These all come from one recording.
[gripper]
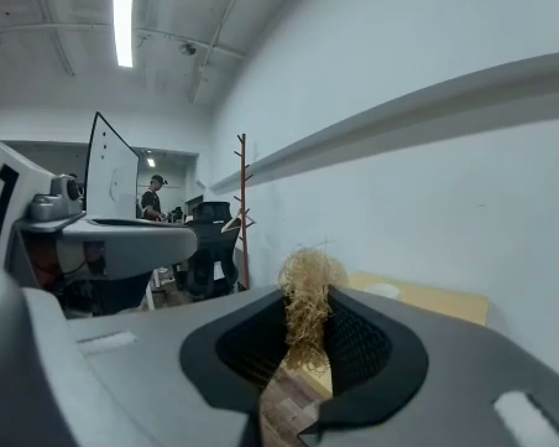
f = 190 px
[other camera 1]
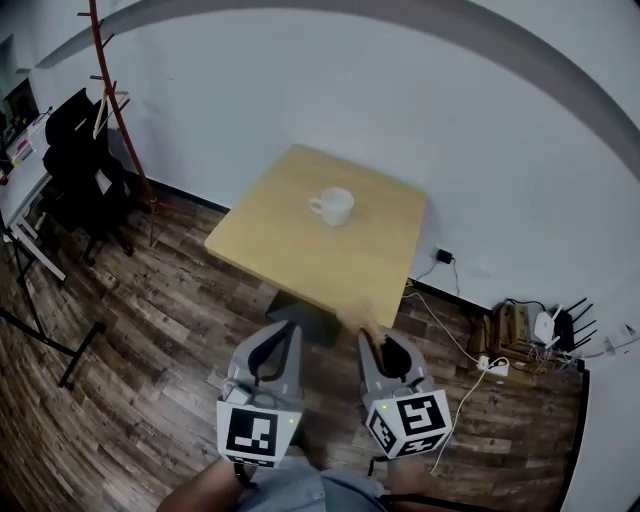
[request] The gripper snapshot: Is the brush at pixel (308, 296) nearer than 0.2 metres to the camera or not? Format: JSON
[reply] {"answer": true}
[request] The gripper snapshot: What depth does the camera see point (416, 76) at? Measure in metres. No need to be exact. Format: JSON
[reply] {"answer_m": 0.4}
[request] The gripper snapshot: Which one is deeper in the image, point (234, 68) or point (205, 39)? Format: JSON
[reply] {"answer": "point (234, 68)"}
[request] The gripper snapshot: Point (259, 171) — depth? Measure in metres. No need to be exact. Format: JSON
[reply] {"answer_m": 1.8}
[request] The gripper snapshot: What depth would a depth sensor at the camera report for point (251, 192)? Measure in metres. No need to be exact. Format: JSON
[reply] {"answer_m": 2.0}
